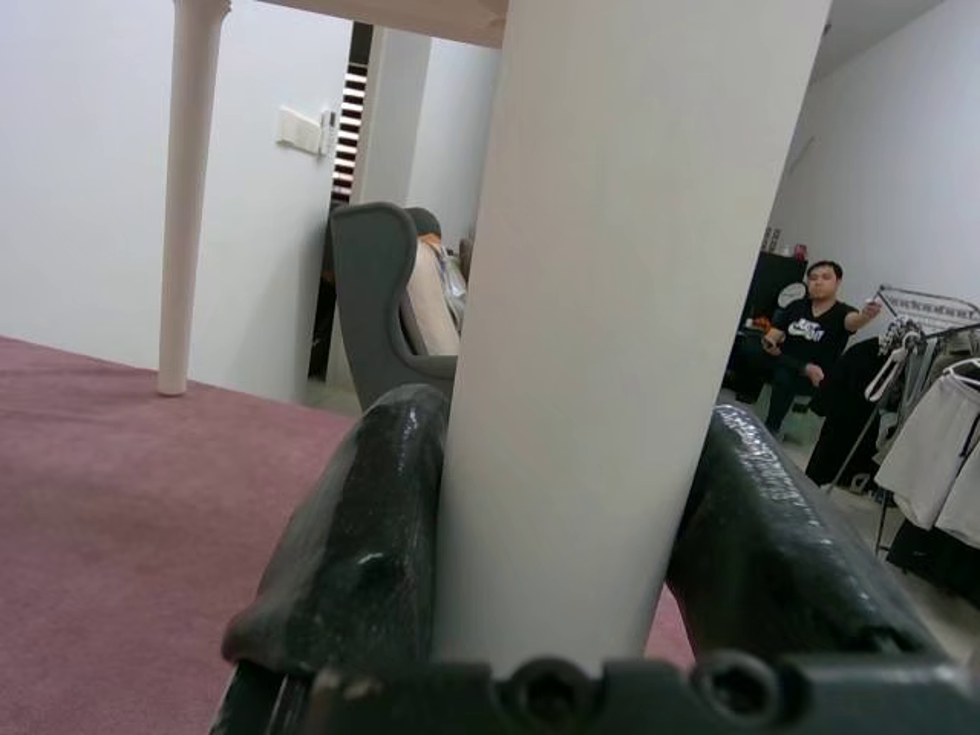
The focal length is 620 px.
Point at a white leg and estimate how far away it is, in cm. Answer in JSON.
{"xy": [645, 114], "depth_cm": 6.0}
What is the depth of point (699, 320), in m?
0.065
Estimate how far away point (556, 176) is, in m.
0.063
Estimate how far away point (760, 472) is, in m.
0.067
